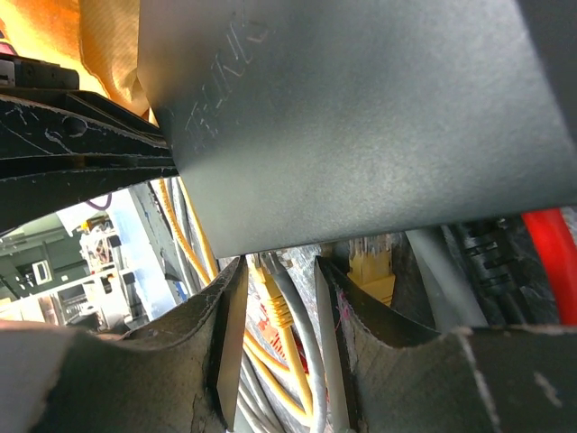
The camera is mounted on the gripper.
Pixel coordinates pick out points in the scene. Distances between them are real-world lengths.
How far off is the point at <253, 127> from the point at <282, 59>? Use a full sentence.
Measured point to point, the point at <282, 59> and the point at <253, 127> are 0.025 metres apart.
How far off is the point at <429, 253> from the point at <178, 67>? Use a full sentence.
Measured point to point, the point at <178, 67> and the point at <429, 253> are 0.105 metres apart.
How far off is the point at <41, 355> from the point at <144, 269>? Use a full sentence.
Measured point to point, the point at <144, 269> and the point at <41, 355> are 0.659 metres apart.
